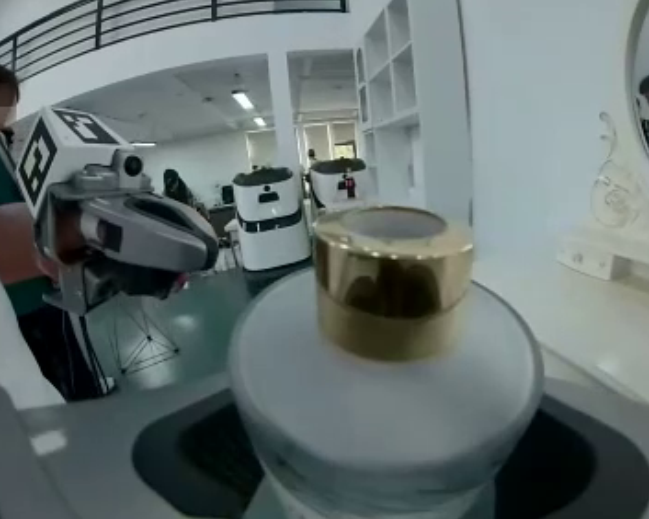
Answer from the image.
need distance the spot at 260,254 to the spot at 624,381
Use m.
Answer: 2.71 meters
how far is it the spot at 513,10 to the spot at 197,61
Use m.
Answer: 3.64 meters
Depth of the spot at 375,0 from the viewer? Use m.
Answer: 1.90 meters
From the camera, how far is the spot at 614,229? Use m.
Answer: 0.50 meters
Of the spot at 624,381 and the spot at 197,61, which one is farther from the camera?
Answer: the spot at 197,61
